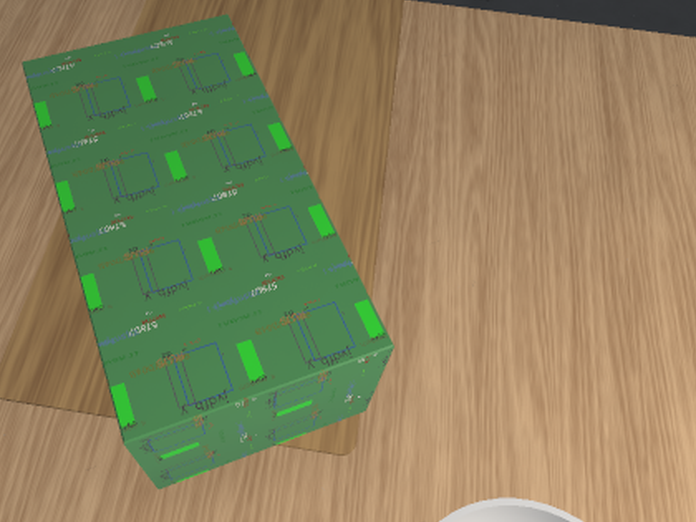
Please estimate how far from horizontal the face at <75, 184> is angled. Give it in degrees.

0

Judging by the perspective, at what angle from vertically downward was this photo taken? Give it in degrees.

31

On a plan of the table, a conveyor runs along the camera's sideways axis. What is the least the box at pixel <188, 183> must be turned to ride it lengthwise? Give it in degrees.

66

